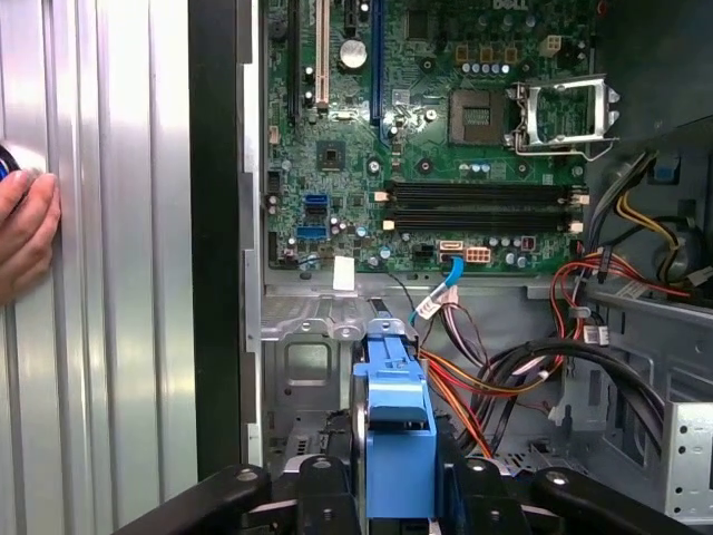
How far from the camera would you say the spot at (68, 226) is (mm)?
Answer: 344
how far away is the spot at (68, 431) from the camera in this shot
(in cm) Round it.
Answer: 36
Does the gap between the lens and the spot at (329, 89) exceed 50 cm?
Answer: no
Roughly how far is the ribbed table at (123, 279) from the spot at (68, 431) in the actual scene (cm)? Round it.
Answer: 13
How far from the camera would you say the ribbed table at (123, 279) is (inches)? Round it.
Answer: 14
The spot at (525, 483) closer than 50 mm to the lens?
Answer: no
